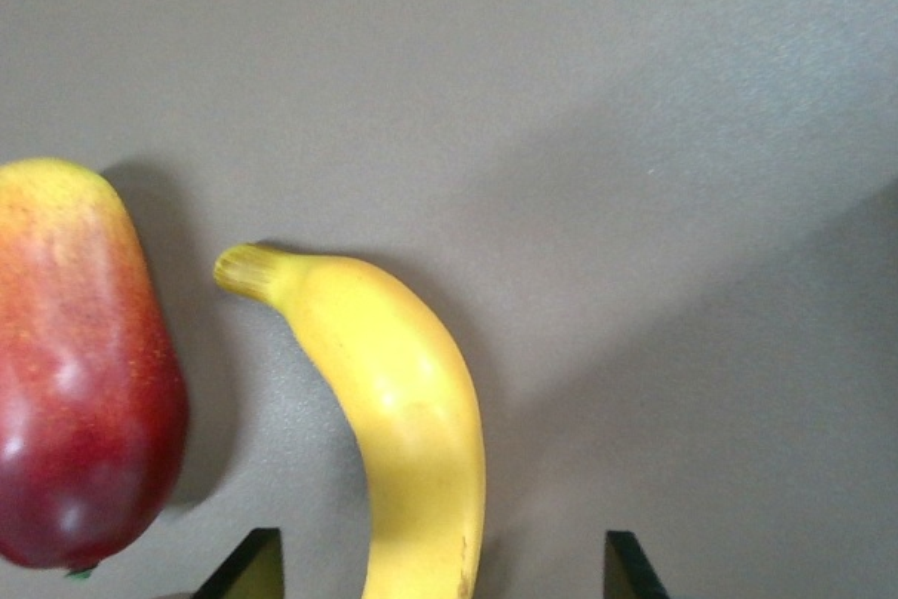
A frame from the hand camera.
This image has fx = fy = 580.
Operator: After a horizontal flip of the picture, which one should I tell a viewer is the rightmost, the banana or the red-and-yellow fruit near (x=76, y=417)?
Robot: the red-and-yellow fruit
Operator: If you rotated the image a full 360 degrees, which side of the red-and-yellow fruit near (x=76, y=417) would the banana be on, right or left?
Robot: right
